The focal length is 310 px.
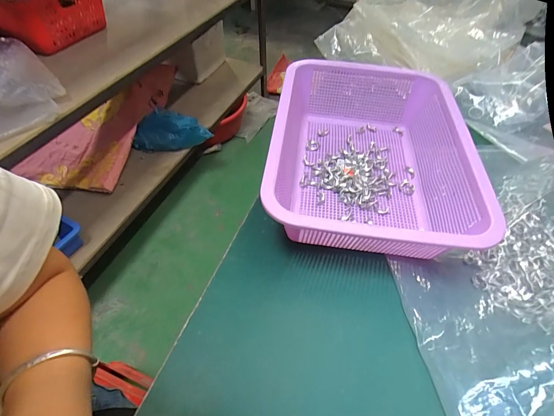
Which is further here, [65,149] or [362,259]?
[65,149]

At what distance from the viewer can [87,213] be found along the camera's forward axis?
38.29 inches

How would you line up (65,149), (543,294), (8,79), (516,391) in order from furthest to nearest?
(65,149) > (8,79) > (543,294) > (516,391)

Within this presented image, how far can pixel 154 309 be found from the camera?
1.04 m

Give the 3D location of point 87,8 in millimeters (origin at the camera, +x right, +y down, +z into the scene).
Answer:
(-546, -575, 902)

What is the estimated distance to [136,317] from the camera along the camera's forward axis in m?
1.01

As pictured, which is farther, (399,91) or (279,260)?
(399,91)

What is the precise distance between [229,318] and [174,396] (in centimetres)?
7.4

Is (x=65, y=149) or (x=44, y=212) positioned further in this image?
(x=65, y=149)

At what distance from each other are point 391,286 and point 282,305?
115 millimetres

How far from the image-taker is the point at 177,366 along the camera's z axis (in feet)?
0.88

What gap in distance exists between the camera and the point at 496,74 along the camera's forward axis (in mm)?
508

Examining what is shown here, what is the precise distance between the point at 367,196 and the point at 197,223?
37.82 inches

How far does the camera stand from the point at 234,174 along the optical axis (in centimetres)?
139.4

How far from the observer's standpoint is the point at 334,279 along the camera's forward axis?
0.33m

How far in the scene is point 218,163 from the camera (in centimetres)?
139.0

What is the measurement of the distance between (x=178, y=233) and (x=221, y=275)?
940 millimetres

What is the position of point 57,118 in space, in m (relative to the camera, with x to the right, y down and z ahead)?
(-0.478, -0.196, 0.683)

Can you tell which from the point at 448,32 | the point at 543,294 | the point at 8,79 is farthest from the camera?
the point at 8,79

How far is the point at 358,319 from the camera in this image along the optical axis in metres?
0.30

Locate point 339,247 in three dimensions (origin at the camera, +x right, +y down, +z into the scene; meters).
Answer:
(0.068, 0.043, 0.340)

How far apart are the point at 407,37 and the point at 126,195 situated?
90.3cm

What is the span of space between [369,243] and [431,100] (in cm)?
24.8
